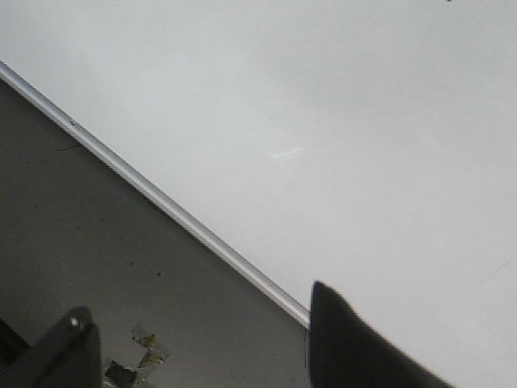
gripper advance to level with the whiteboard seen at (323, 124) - 0.255 meters
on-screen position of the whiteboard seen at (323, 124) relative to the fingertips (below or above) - above
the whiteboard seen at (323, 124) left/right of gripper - right
